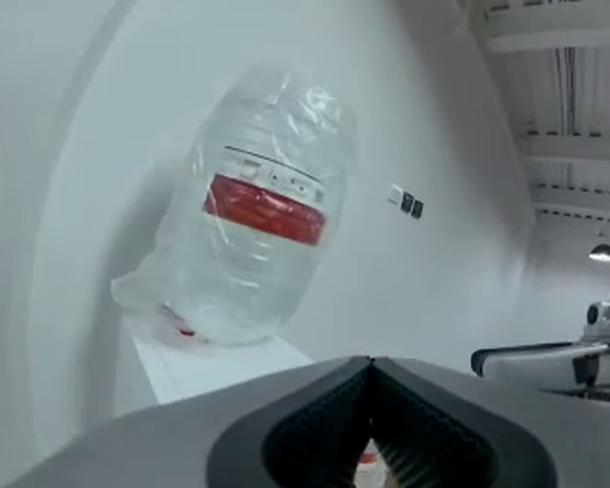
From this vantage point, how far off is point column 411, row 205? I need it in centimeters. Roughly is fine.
145 cm

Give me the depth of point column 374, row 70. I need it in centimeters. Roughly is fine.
107 cm

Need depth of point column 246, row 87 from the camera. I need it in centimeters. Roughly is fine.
42 cm

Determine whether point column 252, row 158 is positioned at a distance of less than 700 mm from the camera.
Yes

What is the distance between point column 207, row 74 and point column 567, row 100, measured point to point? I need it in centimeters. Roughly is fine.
284 cm

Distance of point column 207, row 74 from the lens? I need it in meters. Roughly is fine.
0.70 m

